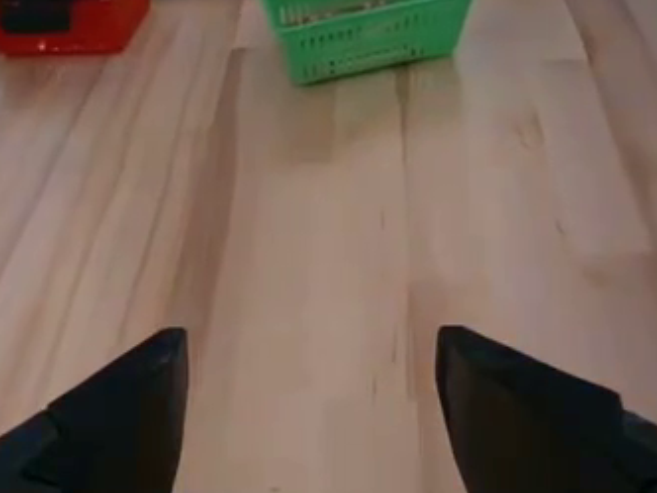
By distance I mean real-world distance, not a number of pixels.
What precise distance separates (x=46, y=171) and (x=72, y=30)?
160 mm

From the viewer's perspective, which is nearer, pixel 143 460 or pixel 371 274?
pixel 143 460

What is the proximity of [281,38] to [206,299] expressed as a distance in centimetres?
20.9

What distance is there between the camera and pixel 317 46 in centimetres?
47.6

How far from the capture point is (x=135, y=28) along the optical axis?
58.5 centimetres

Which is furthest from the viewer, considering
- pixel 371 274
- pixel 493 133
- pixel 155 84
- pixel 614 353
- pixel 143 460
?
pixel 155 84

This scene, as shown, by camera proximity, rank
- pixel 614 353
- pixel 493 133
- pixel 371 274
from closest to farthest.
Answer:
pixel 614 353
pixel 371 274
pixel 493 133

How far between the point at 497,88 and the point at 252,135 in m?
0.183

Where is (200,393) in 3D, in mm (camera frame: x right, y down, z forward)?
(-67, 77, 332)

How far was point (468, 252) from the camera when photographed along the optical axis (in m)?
0.381

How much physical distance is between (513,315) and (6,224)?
1.099ft

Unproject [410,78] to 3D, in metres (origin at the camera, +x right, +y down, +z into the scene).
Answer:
(0.062, -0.129, 0.499)

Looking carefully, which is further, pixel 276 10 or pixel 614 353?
pixel 276 10

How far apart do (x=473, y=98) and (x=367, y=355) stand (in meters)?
0.229

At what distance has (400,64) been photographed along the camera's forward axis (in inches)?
20.15

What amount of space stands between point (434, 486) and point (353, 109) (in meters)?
0.281

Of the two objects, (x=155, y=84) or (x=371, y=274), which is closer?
(x=371, y=274)

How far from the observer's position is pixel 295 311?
0.362m

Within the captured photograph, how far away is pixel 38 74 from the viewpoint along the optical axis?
555 millimetres

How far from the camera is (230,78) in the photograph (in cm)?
52.2

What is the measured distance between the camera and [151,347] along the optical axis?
91mm

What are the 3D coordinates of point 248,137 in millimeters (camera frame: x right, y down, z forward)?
(-60, -80, 469)

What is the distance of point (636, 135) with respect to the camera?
43.6 centimetres
